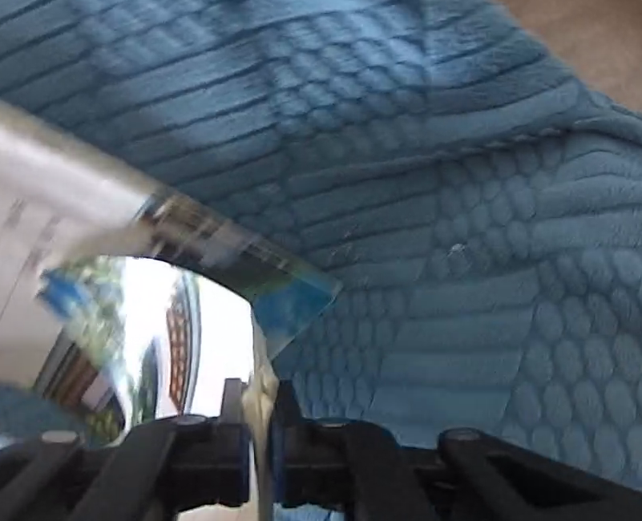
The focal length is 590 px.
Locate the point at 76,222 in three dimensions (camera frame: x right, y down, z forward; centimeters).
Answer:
(-10.2, -1.6, 23.3)

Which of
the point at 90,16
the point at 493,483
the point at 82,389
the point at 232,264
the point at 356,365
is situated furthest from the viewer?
the point at 82,389

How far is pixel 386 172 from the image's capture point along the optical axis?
0.759 feet

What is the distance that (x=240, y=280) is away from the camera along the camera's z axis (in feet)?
0.852

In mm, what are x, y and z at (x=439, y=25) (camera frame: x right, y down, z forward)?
(43, -81, 192)

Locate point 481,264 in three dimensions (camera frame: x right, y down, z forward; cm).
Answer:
(5.4, 0.2, 19.4)

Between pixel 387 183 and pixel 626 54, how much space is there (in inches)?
24.50

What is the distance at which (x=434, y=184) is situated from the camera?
8.77 inches

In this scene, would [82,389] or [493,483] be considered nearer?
[493,483]

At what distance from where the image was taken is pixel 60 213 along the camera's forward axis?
0.230 metres

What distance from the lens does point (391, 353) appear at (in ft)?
0.697

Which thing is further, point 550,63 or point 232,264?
point 232,264

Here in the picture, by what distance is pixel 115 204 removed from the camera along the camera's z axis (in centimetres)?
23.0

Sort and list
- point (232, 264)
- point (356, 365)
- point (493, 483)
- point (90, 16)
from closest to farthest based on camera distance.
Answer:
point (493, 483) < point (90, 16) < point (356, 365) < point (232, 264)

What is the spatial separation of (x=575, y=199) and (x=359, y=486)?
132 mm

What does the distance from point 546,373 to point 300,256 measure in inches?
5.09

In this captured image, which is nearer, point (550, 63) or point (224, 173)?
point (550, 63)

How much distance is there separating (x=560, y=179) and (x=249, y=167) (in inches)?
4.64

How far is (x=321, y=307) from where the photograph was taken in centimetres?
25.8

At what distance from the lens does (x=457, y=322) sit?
192 millimetres

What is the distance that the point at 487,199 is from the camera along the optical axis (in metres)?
0.202

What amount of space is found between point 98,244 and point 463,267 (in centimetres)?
14.9
